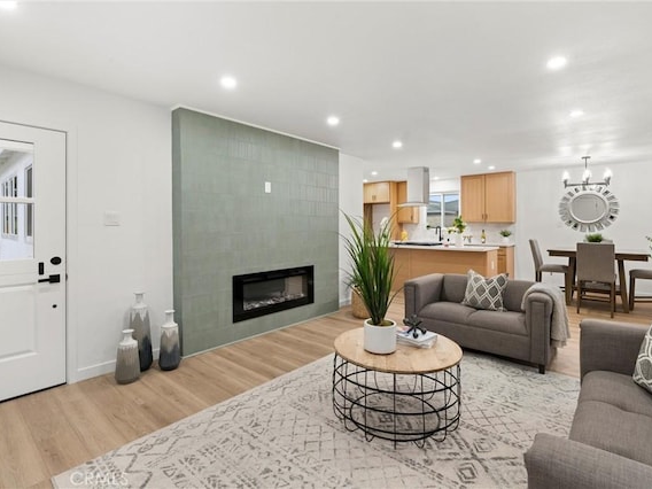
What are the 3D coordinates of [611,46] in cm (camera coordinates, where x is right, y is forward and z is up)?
(188, 227, 131)

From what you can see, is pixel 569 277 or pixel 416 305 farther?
pixel 569 277

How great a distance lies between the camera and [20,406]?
8.19ft

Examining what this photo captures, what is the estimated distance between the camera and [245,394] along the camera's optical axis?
2683 millimetres

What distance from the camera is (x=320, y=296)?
16.4 feet

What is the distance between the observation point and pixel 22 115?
8.68 feet

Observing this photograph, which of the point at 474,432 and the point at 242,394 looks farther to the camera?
the point at 242,394

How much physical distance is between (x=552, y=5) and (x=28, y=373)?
14.1 feet

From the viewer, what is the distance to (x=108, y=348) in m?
3.08

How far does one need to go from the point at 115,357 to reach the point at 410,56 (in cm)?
352

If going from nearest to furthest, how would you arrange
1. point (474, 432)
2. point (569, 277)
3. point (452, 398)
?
1. point (474, 432)
2. point (452, 398)
3. point (569, 277)

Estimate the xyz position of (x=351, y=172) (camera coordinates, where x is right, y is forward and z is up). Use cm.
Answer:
(43, 570, 119)

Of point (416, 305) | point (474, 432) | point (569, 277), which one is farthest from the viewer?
point (569, 277)

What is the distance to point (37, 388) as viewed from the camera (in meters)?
2.73

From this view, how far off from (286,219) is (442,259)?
3127 millimetres

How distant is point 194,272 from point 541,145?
4940 mm

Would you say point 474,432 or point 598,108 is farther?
point 598,108

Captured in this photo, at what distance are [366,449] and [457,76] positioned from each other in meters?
2.75

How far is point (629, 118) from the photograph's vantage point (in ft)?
12.2

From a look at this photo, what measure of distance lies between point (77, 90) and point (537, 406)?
174 inches

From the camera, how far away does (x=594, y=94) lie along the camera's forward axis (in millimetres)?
3065

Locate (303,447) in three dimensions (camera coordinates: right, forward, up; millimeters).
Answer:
(-133, 2037, -1203)

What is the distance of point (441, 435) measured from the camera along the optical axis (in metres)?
2.12
